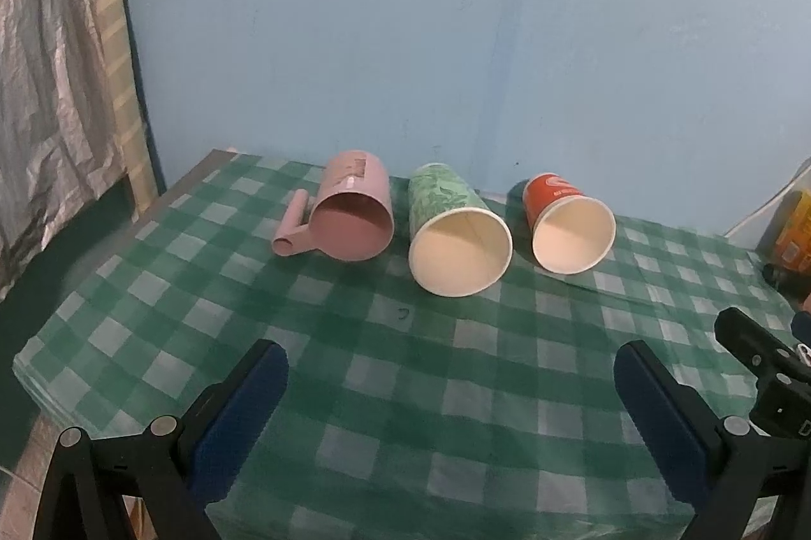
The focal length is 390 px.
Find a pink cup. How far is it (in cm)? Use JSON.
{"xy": [350, 225], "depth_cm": 35.9}
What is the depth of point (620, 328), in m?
0.344
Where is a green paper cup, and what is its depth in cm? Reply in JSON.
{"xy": [460, 250], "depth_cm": 35.8}
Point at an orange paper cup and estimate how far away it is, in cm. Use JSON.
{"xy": [573, 225], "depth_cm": 41.0}
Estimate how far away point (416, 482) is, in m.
0.200
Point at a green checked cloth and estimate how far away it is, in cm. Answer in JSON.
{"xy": [449, 460], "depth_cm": 21.7}
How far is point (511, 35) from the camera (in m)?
0.395
